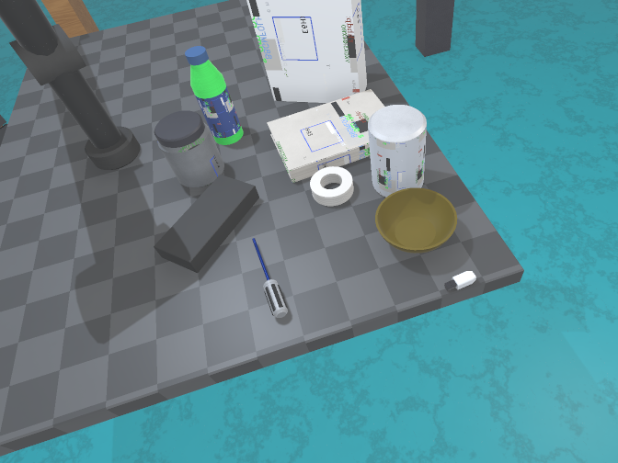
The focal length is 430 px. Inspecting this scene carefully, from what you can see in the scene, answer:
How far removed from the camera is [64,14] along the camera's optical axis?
1.962 metres

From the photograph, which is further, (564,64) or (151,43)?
(564,64)

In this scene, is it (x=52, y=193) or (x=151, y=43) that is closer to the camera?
(x=52, y=193)

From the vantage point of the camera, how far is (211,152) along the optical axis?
648mm

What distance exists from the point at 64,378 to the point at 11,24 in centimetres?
42.6

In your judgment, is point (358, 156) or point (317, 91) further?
point (317, 91)

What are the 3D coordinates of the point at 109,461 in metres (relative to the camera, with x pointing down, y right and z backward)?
(0.688, -0.590, -1.341)

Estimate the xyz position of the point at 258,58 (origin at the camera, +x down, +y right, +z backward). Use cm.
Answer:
(-35.8, -10.2, -89.6)

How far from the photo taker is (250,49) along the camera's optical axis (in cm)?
92.6

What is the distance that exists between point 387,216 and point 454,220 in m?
0.088

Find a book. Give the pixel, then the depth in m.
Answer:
(325,134), 0.669 m

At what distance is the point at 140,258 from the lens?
60.8 cm

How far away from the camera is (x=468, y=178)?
1.789 m

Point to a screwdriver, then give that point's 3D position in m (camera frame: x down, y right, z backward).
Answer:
(272, 291), at (0.071, -0.042, -0.515)

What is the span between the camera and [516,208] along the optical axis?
164.6cm

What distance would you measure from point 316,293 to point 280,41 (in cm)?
42.0

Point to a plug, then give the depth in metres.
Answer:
[461,280], 0.485 metres

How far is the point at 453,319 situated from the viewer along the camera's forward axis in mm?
1411

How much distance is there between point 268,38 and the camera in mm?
694

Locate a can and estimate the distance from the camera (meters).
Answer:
[397, 148], 0.519 meters

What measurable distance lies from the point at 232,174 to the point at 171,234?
0.488 feet
